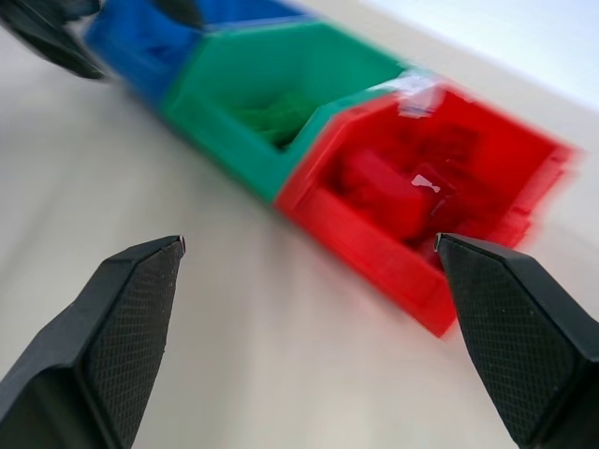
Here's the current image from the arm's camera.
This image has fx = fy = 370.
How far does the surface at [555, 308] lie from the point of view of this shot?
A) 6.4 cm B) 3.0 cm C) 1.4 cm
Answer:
A
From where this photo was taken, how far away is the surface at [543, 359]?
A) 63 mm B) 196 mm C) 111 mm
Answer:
A
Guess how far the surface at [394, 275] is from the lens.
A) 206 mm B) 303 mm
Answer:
A
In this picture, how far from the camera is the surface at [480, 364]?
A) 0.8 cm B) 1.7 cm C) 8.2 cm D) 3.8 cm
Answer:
C
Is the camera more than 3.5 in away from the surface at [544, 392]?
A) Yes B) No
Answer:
B
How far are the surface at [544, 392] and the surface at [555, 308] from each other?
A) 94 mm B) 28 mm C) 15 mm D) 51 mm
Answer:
C
